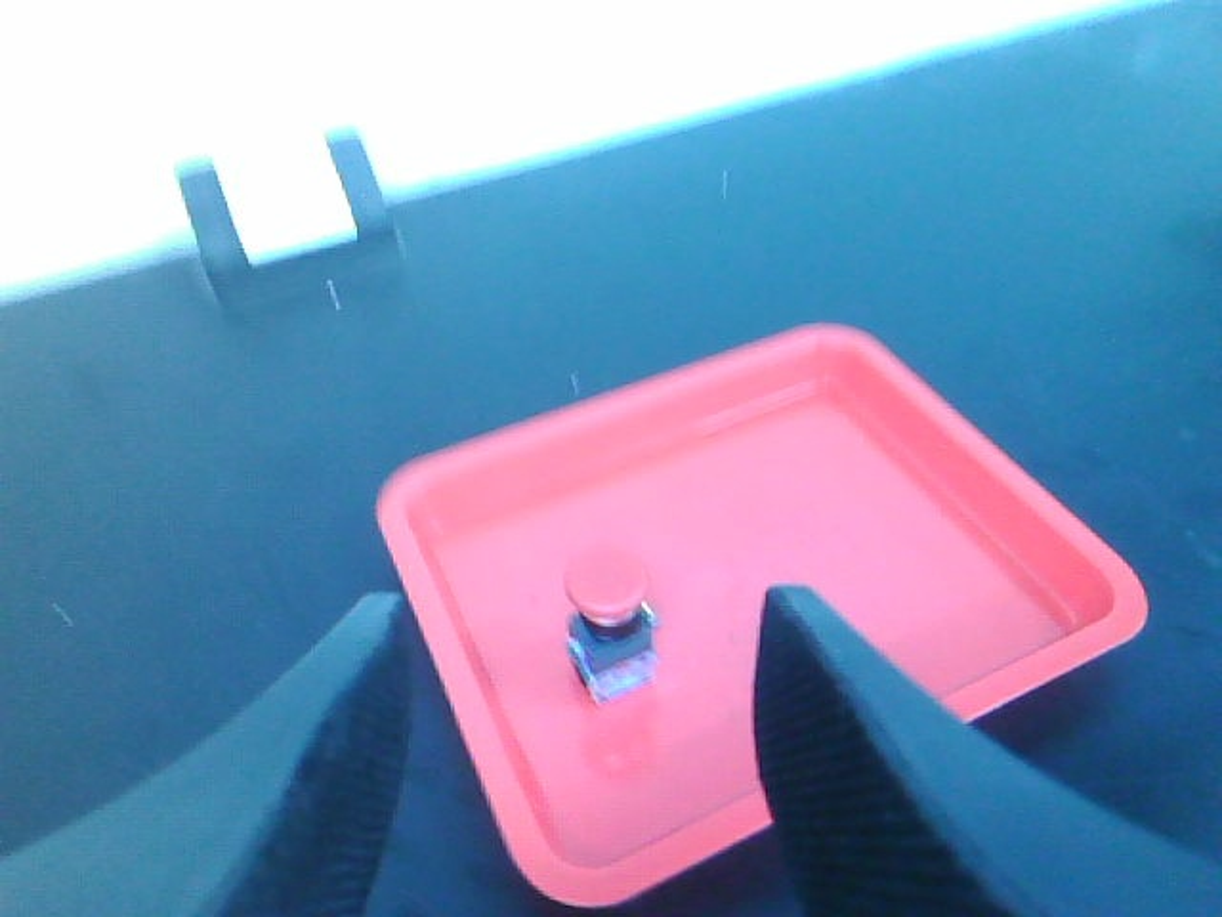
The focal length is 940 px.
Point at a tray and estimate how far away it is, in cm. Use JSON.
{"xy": [795, 457], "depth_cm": 57.7}
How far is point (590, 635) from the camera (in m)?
0.435
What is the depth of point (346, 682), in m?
0.091
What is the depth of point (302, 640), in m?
0.499
